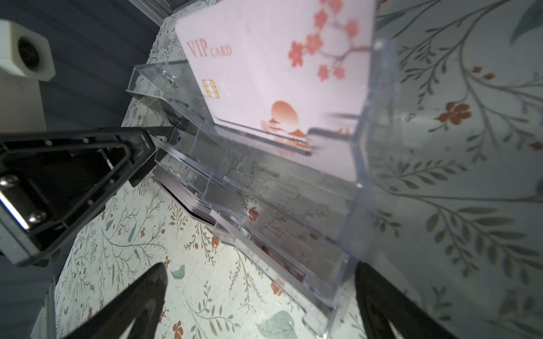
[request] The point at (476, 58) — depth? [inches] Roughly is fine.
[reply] 4 in
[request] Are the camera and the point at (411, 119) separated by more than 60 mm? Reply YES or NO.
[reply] YES
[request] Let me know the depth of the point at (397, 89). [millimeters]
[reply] 127 mm
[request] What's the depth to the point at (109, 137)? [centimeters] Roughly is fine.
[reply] 12 cm
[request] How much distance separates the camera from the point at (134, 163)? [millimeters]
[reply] 121 mm
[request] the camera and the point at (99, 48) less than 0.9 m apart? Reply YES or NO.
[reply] YES
